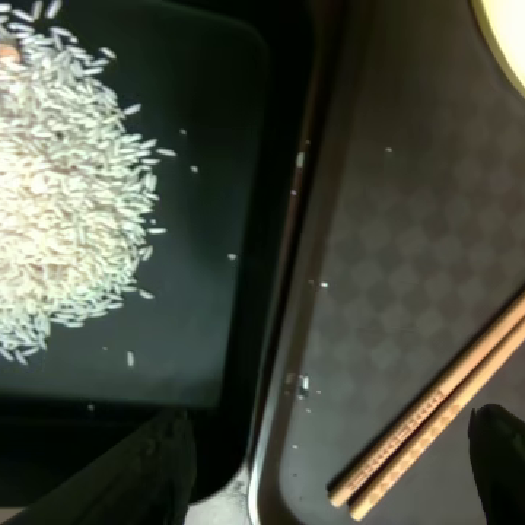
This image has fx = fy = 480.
Does the rice @ (5, 190) appear on the left or right relative to the tool tip?
Answer:
left
How deep is the brown serving tray @ (426, 190) relative to the fingertips, in the gripper's pointing direction, in centimeters?
Answer:
13.0 centimetres
Ignoring left-right and up-down, how far ahead of the fingers along the gripper's pointing direction is the black tray @ (216, 174), in centimeters?
Answer:
11.2 centimetres
